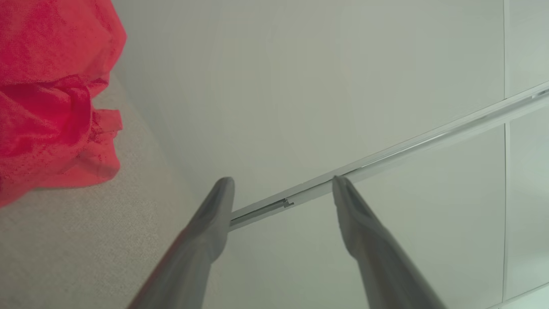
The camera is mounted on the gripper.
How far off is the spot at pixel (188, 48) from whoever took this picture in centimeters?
The depth is 60 centimetres.

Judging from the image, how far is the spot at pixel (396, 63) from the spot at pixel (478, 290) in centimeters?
Close to 116 centimetres.

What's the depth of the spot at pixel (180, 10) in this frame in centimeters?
I'd estimate 56 centimetres.

